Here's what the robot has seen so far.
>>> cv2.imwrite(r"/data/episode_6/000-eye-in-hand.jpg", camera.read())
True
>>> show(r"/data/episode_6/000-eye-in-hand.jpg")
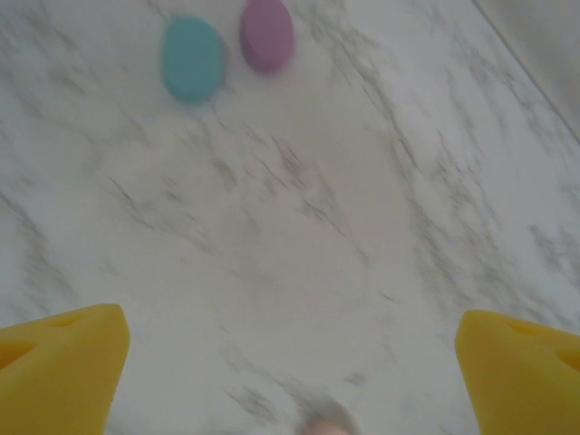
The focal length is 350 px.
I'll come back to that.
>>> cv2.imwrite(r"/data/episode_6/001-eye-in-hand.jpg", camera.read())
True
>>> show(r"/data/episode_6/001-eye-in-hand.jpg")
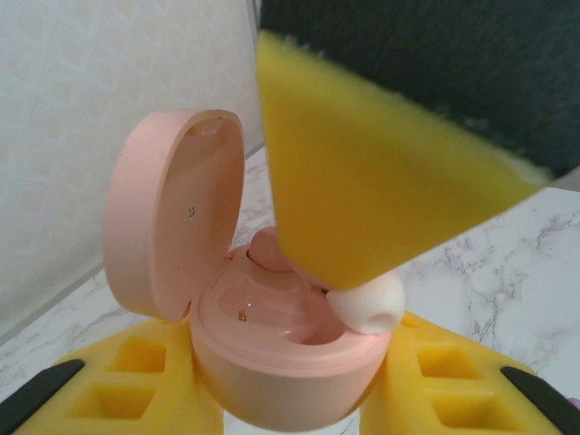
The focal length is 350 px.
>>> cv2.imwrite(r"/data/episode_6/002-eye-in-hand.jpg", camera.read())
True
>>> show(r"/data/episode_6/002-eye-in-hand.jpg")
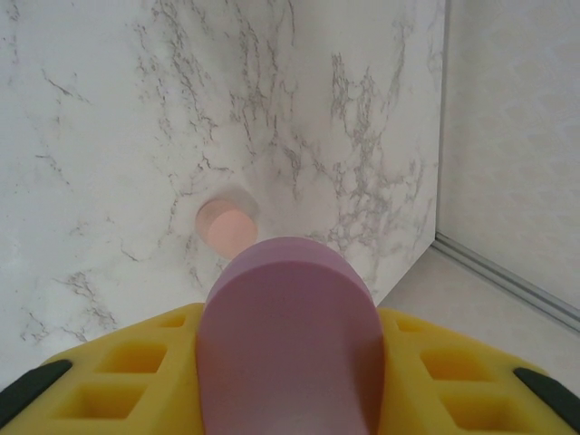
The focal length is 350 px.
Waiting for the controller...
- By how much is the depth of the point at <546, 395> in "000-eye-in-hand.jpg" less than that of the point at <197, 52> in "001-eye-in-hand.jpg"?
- 53.2cm
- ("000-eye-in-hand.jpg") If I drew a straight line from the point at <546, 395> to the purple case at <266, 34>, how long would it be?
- 27.8cm
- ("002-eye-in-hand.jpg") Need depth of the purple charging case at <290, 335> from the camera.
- 7.3cm
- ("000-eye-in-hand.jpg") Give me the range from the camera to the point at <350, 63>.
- 33.1cm
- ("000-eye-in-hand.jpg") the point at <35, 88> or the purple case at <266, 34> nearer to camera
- the point at <35, 88>
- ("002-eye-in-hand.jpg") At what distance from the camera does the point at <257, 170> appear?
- 31.4cm
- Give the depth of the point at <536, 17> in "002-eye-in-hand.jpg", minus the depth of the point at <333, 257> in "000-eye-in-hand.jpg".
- 7.2cm
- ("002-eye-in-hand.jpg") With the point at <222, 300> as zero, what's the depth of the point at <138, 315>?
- 23.1cm
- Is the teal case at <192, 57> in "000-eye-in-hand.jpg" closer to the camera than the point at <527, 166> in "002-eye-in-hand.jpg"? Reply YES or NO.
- YES
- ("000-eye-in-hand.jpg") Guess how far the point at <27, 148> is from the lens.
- 21.7cm
